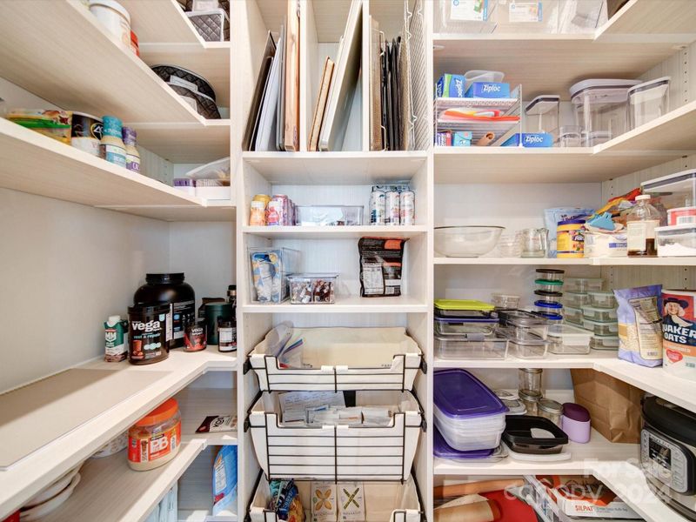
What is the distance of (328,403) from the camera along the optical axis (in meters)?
1.21

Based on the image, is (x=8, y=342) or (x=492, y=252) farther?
(x=492, y=252)

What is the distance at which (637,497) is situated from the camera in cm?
87

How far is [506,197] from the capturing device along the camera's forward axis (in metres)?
1.33

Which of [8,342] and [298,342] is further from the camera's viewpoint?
[298,342]

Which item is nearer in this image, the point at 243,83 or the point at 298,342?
the point at 243,83

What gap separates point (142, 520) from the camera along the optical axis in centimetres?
69

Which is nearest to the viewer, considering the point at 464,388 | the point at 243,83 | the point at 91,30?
the point at 91,30

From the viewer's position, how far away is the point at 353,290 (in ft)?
4.34

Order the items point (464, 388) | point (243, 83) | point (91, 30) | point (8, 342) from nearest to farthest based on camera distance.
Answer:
point (91, 30) < point (8, 342) < point (243, 83) < point (464, 388)

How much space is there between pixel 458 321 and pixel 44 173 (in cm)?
124

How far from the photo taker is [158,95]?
0.81 meters

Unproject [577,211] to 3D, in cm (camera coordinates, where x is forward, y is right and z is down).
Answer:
(126, 105, -23)

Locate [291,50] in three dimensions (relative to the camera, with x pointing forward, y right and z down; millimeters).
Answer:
(936, -191, -717)

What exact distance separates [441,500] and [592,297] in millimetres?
1140

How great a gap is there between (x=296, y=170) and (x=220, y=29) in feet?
1.78

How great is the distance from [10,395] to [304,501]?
1151mm

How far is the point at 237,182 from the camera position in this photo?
0.96 metres

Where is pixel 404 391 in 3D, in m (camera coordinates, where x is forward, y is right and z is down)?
(1.08, 0.22, 0.52)

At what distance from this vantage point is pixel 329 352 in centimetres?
127

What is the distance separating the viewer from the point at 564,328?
1.13 m

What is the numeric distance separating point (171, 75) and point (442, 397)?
1580 mm

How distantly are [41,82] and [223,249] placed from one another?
0.75 metres
